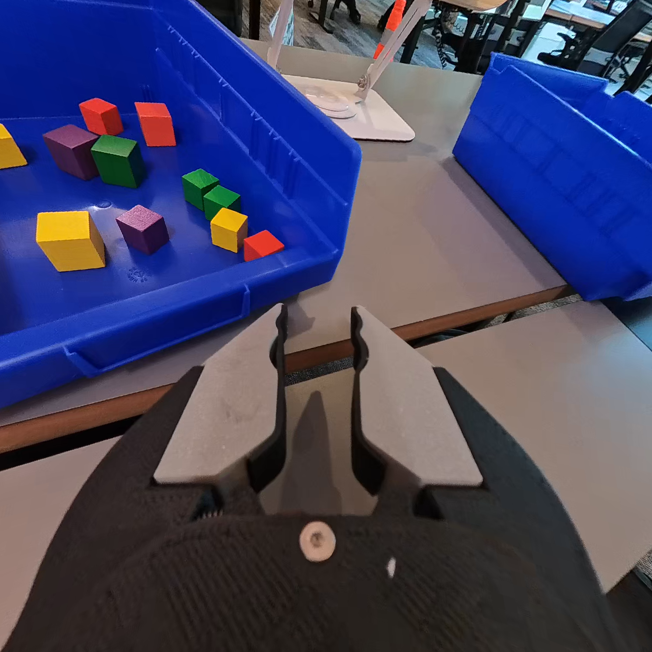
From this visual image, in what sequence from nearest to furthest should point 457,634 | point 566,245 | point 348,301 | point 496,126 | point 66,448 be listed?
point 457,634 < point 66,448 < point 348,301 < point 566,245 < point 496,126

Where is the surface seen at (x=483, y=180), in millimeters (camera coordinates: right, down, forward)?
(195, -179, 378)

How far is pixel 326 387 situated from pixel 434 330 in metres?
0.114

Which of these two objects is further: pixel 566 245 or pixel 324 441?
pixel 566 245

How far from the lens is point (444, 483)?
0.203 feet

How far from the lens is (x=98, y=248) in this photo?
18.4 cm

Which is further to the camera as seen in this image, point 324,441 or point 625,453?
point 625,453

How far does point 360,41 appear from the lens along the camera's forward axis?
3576mm

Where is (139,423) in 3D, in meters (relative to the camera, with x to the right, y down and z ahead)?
(-0.047, 0.025, 0.073)

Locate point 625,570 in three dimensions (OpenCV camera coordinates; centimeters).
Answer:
(16.5, 13.5, 16.2)

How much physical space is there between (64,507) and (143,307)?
9.3 cm

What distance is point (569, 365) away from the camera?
0.243m

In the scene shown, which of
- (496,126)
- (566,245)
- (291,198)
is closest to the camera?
(291,198)

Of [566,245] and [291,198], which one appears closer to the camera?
[291,198]

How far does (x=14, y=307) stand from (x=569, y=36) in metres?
4.333

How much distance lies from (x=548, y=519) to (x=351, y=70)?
0.675 meters

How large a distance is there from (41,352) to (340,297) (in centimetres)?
17.1

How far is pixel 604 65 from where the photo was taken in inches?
114.18

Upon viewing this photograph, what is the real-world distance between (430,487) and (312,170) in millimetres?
167

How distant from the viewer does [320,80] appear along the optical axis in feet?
1.508

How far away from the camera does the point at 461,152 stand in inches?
15.84

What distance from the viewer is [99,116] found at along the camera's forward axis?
0.827 ft

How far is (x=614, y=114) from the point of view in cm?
40.5
